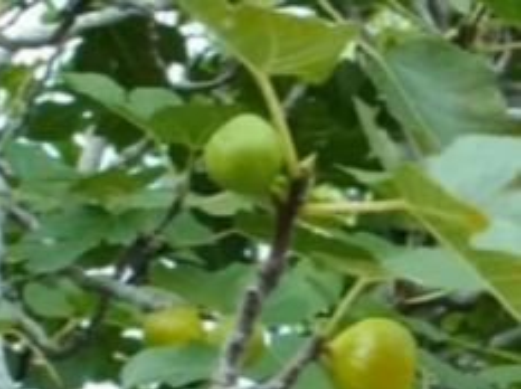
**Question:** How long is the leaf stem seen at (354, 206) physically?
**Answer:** 4cm

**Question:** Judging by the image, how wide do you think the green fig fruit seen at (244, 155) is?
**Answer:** 3cm

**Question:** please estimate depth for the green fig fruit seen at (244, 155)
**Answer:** 134cm

